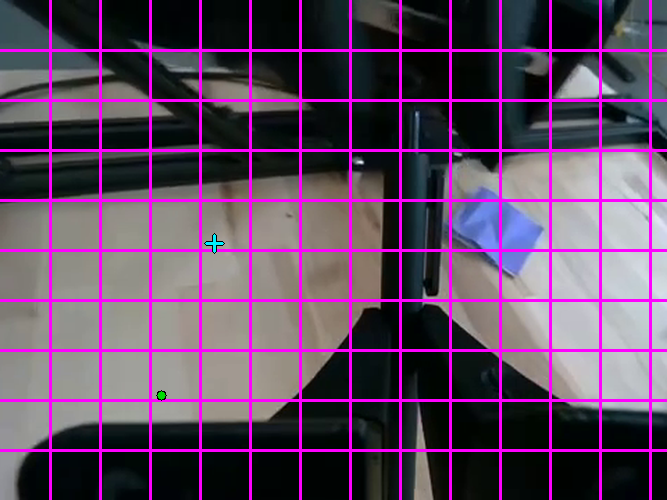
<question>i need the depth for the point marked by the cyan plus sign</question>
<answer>35.5 centimeters</answer>
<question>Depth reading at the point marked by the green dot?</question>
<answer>27.6 centimeters</answer>
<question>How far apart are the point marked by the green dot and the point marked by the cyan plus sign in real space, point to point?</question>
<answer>12.2 centimeters</answer>
